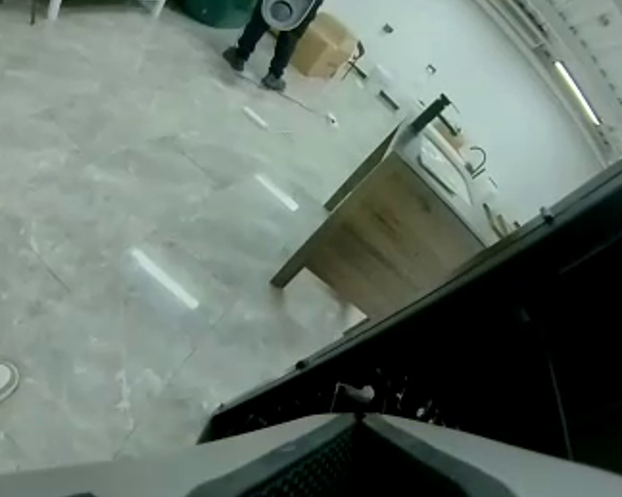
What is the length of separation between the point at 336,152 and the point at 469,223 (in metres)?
1.810

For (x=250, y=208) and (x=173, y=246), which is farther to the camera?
(x=250, y=208)

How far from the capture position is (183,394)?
799 mm

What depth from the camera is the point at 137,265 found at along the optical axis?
960 mm

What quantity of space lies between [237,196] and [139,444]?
109.9 cm

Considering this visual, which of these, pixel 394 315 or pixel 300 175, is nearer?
pixel 394 315

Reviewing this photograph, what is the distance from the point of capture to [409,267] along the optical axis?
0.960 metres

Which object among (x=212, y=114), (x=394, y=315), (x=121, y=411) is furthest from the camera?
(x=212, y=114)

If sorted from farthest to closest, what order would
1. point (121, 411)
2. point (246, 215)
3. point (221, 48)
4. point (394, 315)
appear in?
1. point (221, 48)
2. point (246, 215)
3. point (121, 411)
4. point (394, 315)

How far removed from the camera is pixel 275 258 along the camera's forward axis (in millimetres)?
1339

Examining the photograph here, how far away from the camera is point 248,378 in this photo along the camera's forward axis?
935 millimetres

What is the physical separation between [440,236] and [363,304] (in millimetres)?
438

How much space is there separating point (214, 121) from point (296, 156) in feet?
1.922

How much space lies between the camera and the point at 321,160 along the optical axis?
2.182m

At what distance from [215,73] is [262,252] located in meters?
1.606

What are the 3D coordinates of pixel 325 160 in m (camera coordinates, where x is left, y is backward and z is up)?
(-0.100, -2.216, 0.685)

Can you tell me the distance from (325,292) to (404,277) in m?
0.484

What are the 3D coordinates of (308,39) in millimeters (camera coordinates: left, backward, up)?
(111, -3003, 2399)

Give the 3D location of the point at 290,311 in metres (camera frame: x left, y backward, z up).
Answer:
(0.088, -1.203, -0.264)

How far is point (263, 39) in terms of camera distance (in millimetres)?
3259

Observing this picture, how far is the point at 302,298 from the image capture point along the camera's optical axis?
1283 millimetres

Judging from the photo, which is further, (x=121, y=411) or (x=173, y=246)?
(x=173, y=246)

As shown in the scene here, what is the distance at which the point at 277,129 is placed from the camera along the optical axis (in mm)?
2064
